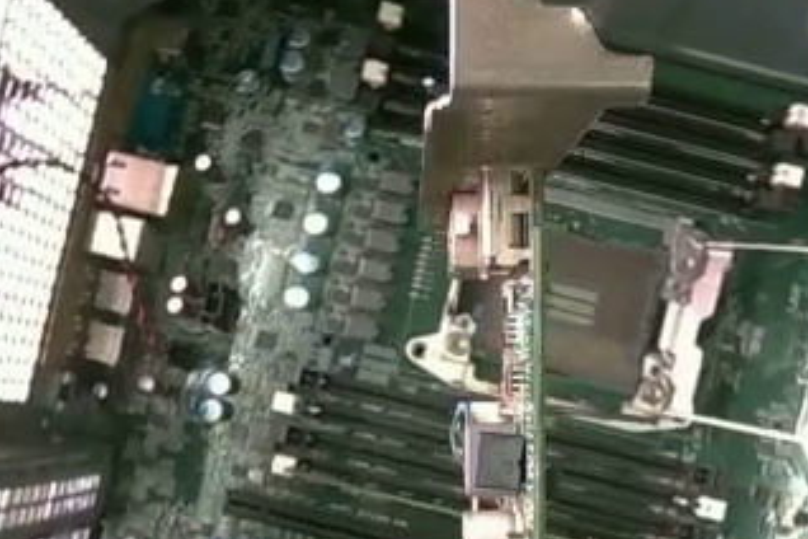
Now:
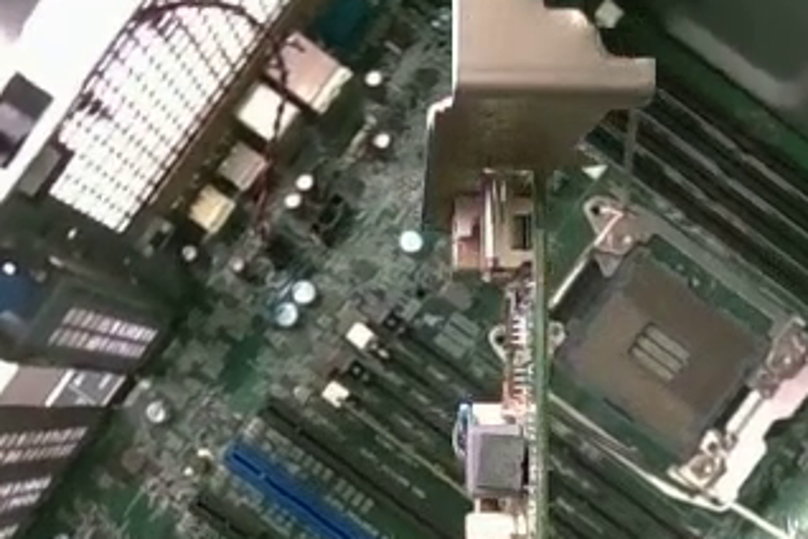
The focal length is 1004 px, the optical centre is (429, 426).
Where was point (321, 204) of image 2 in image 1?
[202, 297]
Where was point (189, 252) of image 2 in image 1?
[100, 390]
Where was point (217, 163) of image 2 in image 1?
[92, 299]
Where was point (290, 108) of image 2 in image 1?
[134, 222]
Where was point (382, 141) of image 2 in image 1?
[233, 216]
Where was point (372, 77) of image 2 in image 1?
[201, 162]
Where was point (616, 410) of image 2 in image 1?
[551, 373]
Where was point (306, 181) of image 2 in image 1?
[179, 282]
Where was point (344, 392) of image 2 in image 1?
[291, 461]
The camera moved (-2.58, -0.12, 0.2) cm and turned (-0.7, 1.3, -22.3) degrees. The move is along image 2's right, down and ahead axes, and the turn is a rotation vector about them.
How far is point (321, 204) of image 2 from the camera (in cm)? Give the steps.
Same point in image 1: (202, 297)
Lens distortion: small
With the camera's turn undone = (202, 297) rotated by (0.7, -1.3, 22.3) degrees = (247, 203)
Parallax in x = 247 − 321 = -74 px
Pixels from centre = 247 − 429 = -182 px
Depth = (focal length × move right − pixels from centre × move ahead) ÷ parallax = (1004 × (-2.58) − (-182) × 0.2) ÷ (-74) = (-2590.32 − (-36.4)) ÷ (-74) = -2553.92 ÷ (-74) = 34.5 cm
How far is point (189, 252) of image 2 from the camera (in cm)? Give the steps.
Same point in image 1: (100, 390)
Lens distortion: small
With the camera's turn undone = (100, 390) rotated by (0.7, -1.3, 22.3) degrees = (116, 250)
Parallax in x = 116 − 189 = -73 px
Pixels from centre = 116 − 429 = -313 px
Depth = (focal length × move right − pixels from centre × move ahead) ÷ parallax = (1004 × (-2.58) − (-313) × 0.2) ÷ (-73) = (-2590.32 − (-62.6)) ÷ (-73) = -2527.72 ÷ (-73) = 34.6 cm
